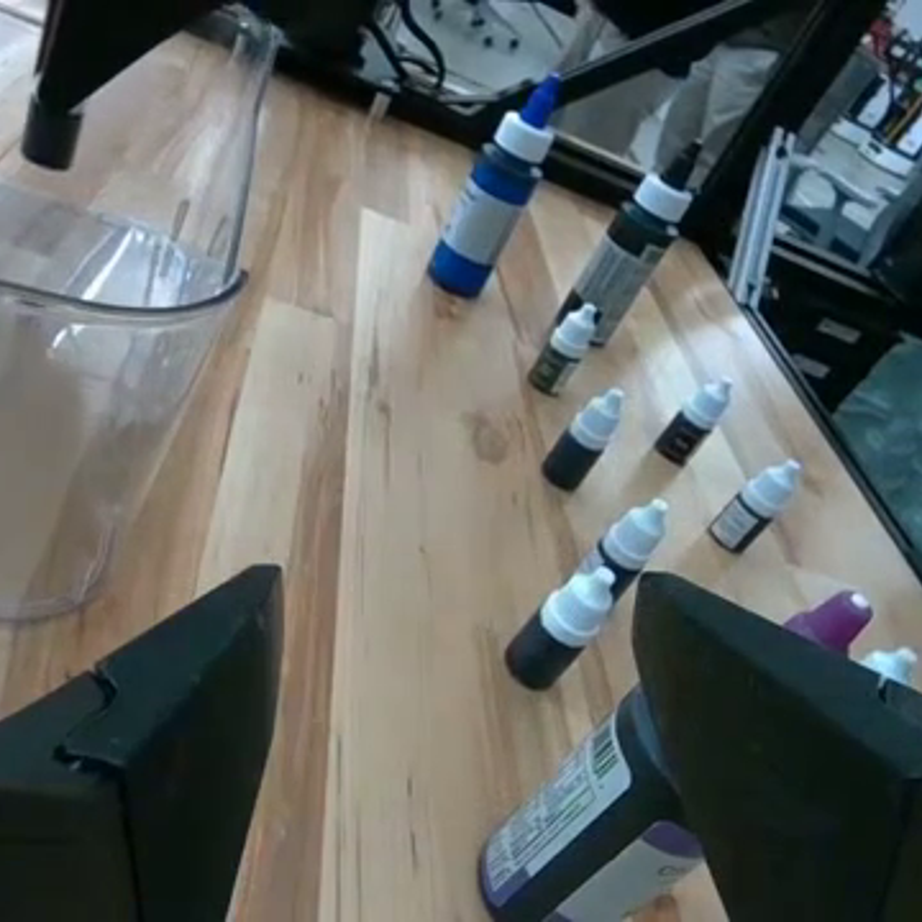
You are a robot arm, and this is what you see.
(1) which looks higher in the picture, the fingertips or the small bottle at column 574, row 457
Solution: the small bottle at column 574, row 457
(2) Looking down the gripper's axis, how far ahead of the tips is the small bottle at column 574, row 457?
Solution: 23.8 cm
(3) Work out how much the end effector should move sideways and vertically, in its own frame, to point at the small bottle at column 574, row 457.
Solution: right 6.3 cm, then down 6.1 cm
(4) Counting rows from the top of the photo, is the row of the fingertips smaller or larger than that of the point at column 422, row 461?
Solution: larger
